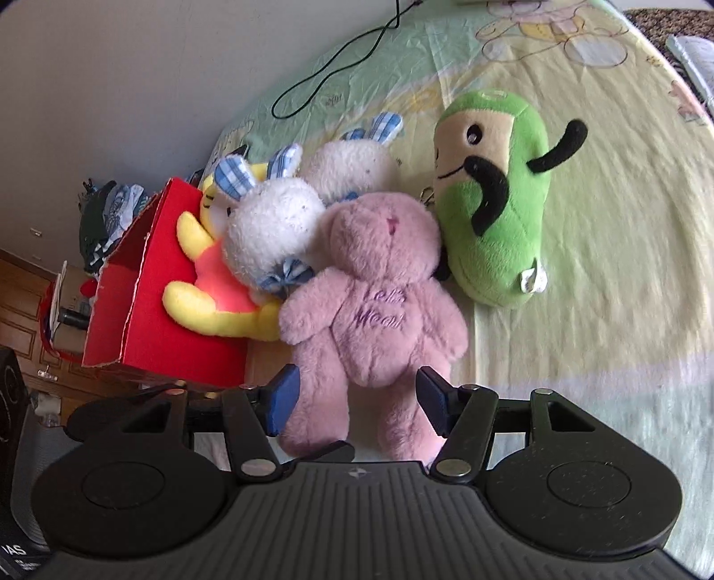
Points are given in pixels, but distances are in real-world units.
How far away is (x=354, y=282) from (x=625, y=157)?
202 mm

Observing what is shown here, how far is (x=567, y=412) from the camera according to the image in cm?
7.1

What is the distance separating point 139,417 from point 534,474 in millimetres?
92

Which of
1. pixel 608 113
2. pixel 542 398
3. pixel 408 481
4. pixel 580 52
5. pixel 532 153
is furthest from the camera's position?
pixel 580 52

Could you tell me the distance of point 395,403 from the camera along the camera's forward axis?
15.6 cm

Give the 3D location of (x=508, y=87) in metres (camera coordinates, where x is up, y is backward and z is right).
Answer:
(0.179, -0.233, 0.133)

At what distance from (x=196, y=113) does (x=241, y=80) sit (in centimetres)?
16.1

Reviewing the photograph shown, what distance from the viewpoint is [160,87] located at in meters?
0.54

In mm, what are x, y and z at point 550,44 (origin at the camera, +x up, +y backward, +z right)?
(238, -215, 187)

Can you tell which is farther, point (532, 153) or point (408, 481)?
point (532, 153)

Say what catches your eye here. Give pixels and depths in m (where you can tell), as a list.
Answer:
- green plush (496,210): 0.136 m
- red shirt (210,290): 0.255 m
- red open box (134,286)
- pink teddy bear (375,295): 0.165 m

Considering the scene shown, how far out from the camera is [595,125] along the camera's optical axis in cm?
17.5

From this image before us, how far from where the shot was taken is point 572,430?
0.220 feet

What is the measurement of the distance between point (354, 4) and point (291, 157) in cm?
40.1

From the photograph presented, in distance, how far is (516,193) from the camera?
0.481 ft

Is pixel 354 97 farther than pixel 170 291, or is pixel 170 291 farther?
pixel 354 97

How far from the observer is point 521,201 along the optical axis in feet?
0.48

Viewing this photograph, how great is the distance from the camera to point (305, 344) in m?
0.17
